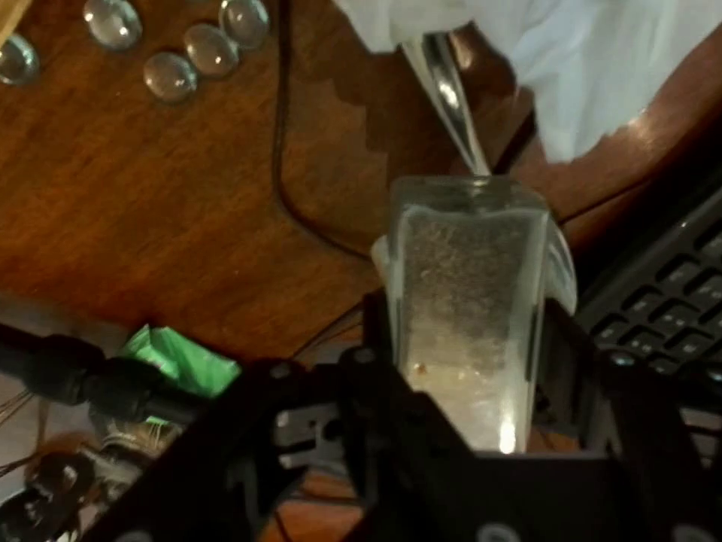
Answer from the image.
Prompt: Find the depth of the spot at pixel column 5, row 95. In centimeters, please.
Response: 22 cm

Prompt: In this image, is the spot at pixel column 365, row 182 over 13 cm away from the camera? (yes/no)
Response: yes

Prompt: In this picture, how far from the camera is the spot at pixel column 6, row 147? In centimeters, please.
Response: 24 cm

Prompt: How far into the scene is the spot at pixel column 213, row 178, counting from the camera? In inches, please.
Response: 9 in

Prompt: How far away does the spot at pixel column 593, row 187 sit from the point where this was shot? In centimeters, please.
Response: 22 cm

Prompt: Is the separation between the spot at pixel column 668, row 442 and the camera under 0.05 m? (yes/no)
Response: no

